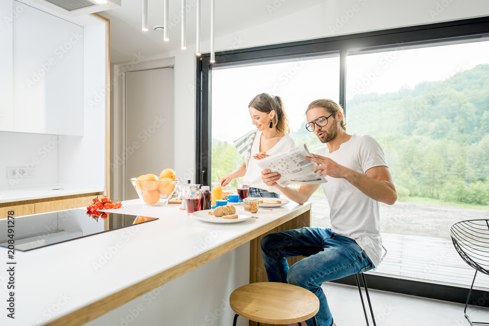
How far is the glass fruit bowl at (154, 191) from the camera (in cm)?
162.7
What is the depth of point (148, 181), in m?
1.586
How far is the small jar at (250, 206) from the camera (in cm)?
152.8
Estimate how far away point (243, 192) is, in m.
1.755
